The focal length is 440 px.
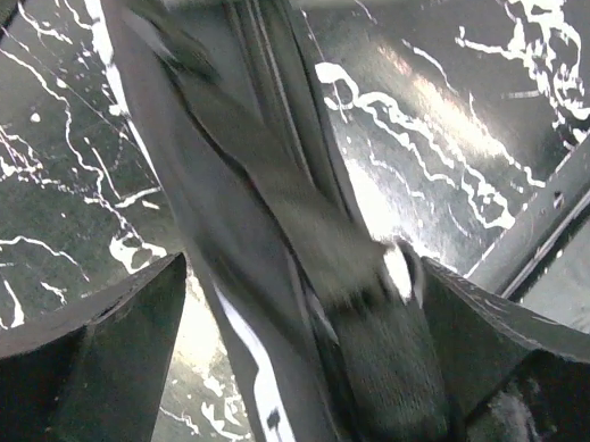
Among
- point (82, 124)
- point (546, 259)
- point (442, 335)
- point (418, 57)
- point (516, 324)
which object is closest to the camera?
point (516, 324)

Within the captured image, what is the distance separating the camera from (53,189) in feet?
0.929

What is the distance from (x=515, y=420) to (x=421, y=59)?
0.898ft

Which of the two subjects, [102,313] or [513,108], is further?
[513,108]

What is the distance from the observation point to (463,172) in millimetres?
313

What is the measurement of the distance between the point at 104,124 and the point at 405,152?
0.201 metres

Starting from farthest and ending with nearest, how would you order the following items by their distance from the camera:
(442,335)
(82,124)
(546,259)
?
(546,259), (82,124), (442,335)

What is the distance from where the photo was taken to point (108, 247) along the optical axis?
0.952 feet

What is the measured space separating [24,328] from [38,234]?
230mm

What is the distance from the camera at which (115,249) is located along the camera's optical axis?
291mm

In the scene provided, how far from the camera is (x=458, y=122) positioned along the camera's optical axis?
0.309 m

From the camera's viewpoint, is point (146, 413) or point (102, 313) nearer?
point (102, 313)

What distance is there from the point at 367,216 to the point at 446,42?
0.440 feet

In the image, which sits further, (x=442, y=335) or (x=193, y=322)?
(x=193, y=322)

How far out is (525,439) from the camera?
2.90 inches

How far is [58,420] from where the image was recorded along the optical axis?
0.075m

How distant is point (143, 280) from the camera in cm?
11.5

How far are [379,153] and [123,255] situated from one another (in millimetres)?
184

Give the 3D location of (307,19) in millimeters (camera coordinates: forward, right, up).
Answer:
(291, 8, 135)

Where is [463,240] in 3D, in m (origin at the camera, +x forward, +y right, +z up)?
(0.318, 0.121, -0.014)

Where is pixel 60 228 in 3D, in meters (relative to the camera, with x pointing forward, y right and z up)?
(0.286, -0.150, -0.005)

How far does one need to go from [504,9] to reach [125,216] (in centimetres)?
29.9

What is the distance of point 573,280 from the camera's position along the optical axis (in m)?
0.328
